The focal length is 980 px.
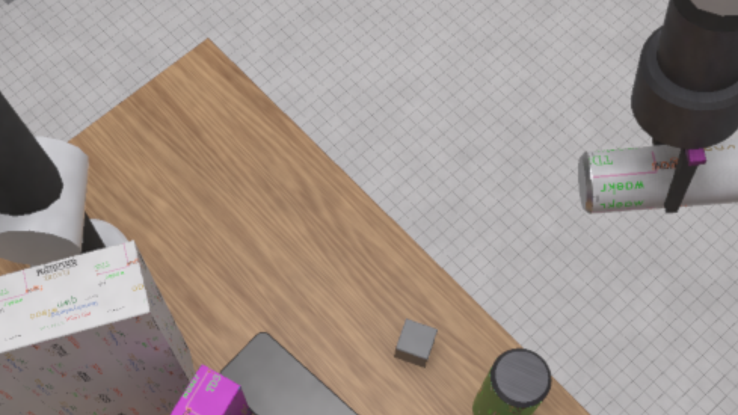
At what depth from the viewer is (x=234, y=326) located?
100.4cm

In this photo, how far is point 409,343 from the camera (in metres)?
0.968

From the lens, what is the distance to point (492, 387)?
85.3cm

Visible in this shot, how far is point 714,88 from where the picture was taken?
0.682 m

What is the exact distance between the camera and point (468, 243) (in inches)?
73.57

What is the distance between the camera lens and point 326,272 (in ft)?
3.385

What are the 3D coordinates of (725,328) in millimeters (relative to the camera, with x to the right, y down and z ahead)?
(640, 219, 1813)

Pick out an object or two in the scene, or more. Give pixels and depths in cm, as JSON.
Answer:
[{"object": "can", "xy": [512, 391], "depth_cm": 84.8}]

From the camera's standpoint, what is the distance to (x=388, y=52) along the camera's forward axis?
2.042m

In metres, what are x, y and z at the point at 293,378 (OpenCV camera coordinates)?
(-0.076, 0.171, 0.975)

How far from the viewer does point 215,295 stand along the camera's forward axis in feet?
3.340
